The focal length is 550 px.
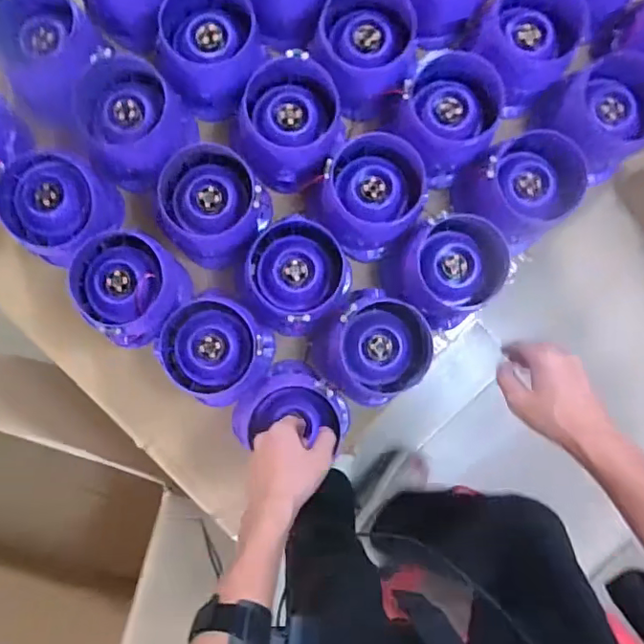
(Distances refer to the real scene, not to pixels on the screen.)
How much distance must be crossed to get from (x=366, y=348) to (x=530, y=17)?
0.462 m

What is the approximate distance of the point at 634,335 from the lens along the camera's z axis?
134.3cm

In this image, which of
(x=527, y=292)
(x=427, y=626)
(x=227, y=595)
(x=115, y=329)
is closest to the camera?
(x=227, y=595)

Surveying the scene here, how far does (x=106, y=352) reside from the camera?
72.4cm

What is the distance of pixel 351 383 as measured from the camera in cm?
69.6

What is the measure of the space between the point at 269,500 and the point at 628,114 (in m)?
0.647

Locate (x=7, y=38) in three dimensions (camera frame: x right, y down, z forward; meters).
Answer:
(-0.389, -0.349, 0.660)

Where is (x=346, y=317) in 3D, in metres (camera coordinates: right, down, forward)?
(0.028, -0.005, 0.654)

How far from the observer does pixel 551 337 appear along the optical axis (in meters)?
1.407

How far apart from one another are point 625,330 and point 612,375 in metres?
0.112

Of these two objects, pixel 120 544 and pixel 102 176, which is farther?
pixel 120 544

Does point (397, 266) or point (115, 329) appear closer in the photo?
point (115, 329)

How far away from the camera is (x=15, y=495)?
1.244 m

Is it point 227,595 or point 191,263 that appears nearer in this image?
point 227,595

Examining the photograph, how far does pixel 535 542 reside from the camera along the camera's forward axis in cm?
74.1

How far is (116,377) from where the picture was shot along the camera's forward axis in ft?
2.389

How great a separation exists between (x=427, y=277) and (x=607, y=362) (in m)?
0.889

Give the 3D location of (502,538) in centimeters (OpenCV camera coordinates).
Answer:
(25.3, 30.6, 78.8)

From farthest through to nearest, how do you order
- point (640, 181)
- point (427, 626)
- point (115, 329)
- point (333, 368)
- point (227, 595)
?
point (640, 181) > point (333, 368) > point (115, 329) > point (427, 626) > point (227, 595)

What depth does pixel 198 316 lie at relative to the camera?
2.194 feet

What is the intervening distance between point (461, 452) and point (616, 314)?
489 millimetres

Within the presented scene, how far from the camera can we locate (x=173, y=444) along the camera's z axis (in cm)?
74.2

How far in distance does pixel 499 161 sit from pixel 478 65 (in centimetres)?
11.6
